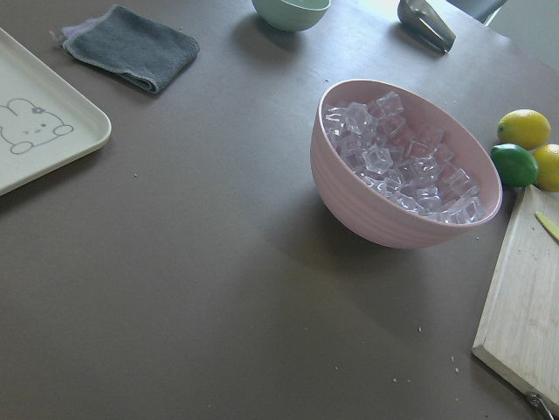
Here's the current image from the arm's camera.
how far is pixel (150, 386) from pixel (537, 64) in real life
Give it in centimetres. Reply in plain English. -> It comes to 115.4 cm.
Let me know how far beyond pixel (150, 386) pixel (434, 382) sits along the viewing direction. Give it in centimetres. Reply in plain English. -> Just about 7.6 cm.
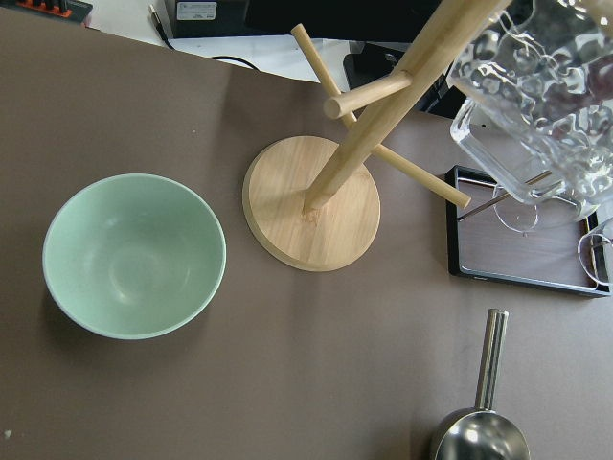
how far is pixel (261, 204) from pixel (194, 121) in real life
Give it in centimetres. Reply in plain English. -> It comes to 11.4 cm.
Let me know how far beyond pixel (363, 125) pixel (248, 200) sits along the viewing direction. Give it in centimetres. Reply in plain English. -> Just about 11.9 cm.
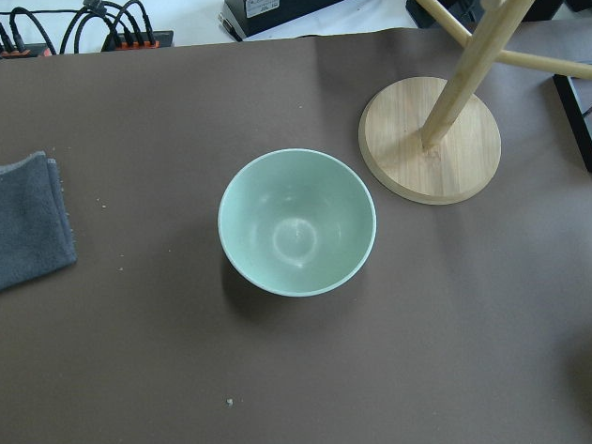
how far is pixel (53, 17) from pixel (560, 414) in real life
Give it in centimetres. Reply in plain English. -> It comes to 76.4 cm.
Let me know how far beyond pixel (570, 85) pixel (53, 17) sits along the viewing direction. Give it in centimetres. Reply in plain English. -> Just about 13.6 cm.
